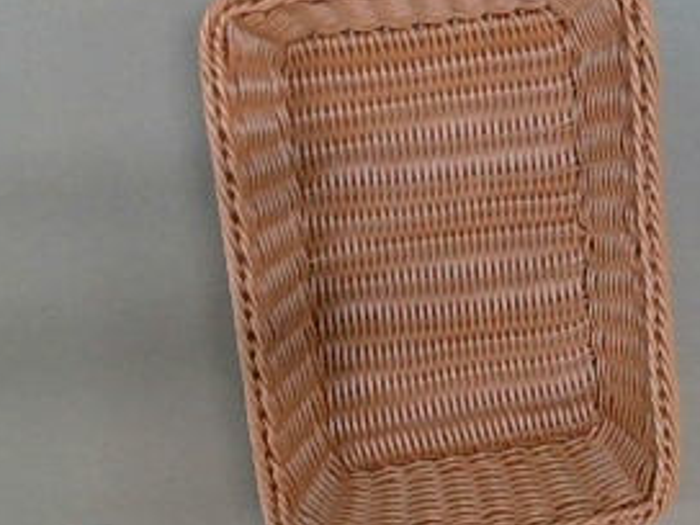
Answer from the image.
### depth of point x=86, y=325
around 650 mm

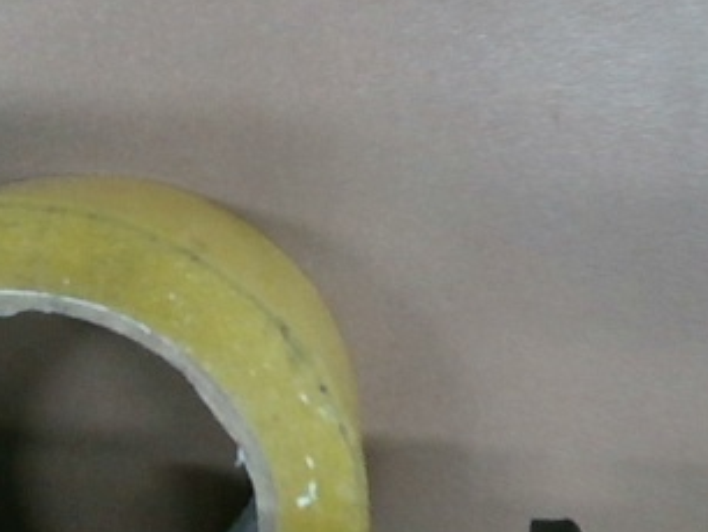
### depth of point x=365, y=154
around 176 mm

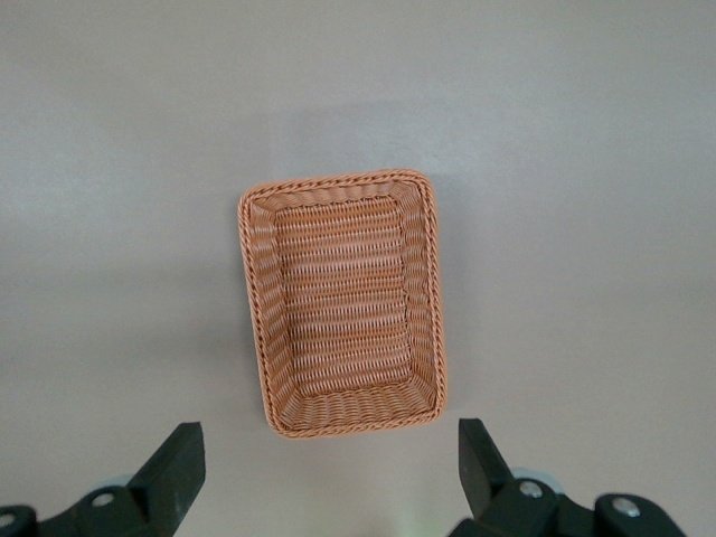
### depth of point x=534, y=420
around 659 mm

